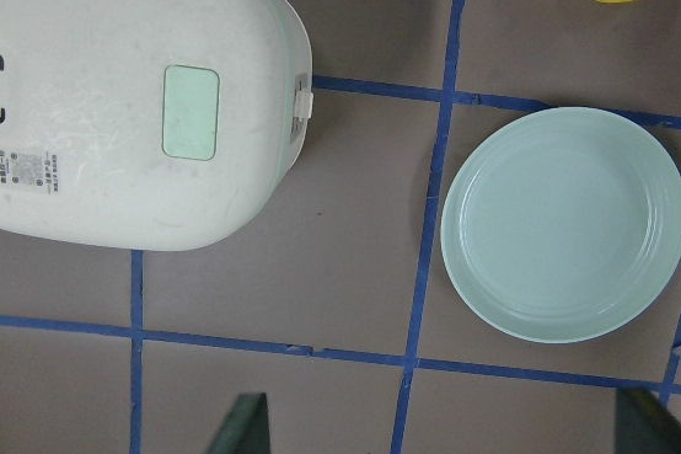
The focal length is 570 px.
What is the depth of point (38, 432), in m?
0.530
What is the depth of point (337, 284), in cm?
49.4
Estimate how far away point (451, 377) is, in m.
0.515
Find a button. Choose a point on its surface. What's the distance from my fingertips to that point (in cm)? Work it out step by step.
Where the fingertips would meet: pixel (439, 405), depth ≈ 16.0 cm
Button: pixel (189, 87), depth ≈ 27.1 cm
Forward = object depth − fingertip depth = 27.1 − 16.0 = 11.1 cm
Right of the fingertips ≈ -11.1 cm
Down from the fingertips ≈ -11.0 cm
Distance = √(forward² + right² + down²) = √(11.1² + (-11.1)² + (-11.0)²) = 19.2 cm
